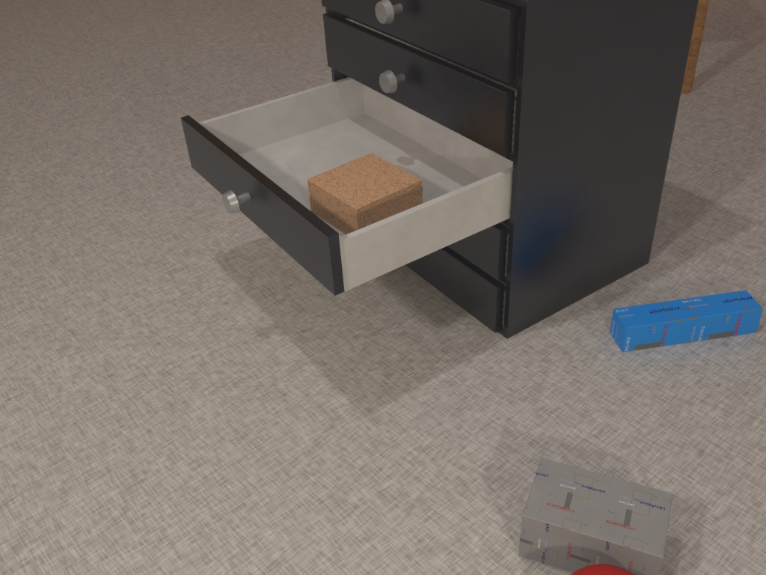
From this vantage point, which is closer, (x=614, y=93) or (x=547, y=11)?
(x=547, y=11)

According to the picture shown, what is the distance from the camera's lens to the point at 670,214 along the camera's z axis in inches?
47.90

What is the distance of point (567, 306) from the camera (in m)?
1.042

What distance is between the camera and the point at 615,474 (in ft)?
2.658

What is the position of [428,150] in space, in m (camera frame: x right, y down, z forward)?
(0.062, -0.187, 1.045)

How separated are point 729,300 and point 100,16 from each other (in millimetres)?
1983

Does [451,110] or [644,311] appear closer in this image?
[451,110]

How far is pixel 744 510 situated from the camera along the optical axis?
765mm

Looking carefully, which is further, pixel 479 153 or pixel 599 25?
pixel 479 153

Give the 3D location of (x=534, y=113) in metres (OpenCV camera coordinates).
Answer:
(0.163, -0.187, 0.821)

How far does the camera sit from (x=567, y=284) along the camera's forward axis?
40.01 inches

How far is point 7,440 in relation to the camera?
0.895 m

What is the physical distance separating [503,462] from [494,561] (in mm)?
124

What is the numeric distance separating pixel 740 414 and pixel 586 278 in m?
0.264

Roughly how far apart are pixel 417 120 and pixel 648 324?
0.406 m

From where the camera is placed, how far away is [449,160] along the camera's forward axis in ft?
3.340

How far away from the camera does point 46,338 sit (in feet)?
3.429
